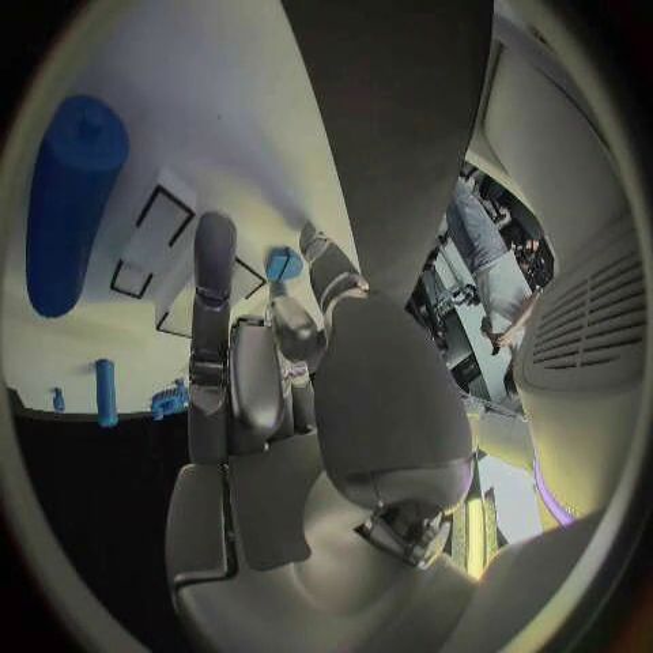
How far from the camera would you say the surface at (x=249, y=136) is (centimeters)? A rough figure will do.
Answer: Roughly 6 cm.
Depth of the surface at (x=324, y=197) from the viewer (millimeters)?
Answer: Roughly 105 mm.
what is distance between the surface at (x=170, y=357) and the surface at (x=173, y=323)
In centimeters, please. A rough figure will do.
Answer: Roughly 8 cm.
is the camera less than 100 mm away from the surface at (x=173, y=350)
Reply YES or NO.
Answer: NO.
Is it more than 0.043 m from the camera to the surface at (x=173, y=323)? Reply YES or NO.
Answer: YES.
